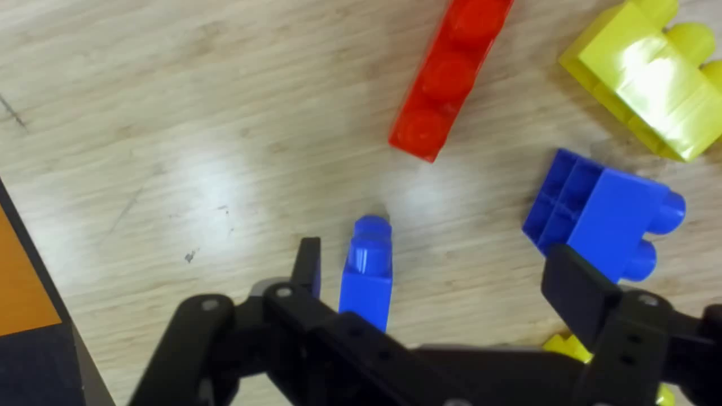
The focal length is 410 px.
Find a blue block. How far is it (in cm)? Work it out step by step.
Pixel: (366, 295)
Edges: (343, 269), (392, 275)
Apparent size = sqrt((392 - 343)^2 + (275 - 269)^2) = 49 px
Physical size: about 2.9 cm
Distance = focal length * physical size / apparent size = 410 * 2.9 / 49 = 24.3 cm
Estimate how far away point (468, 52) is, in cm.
22.4
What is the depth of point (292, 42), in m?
0.273
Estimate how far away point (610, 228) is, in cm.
23.1
